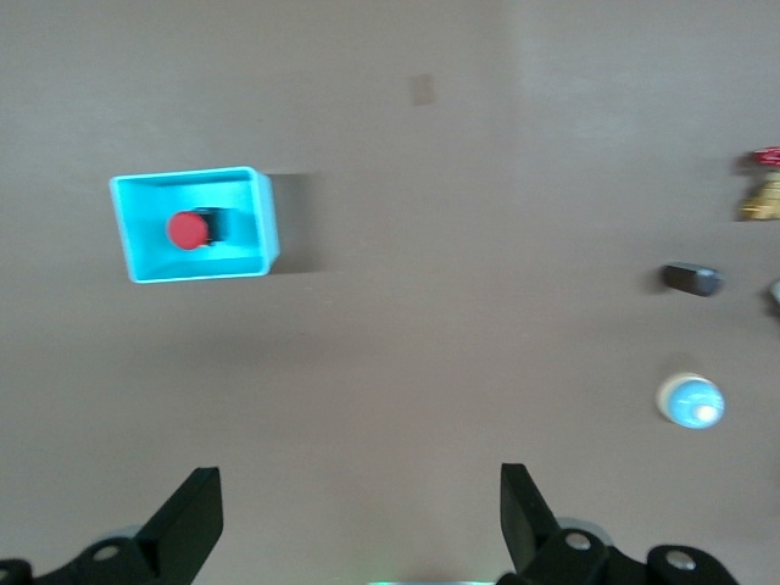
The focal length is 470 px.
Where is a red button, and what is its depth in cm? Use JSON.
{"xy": [188, 228], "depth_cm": 46.3}
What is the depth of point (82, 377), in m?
0.59
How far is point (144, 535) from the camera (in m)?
0.12
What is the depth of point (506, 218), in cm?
52.8
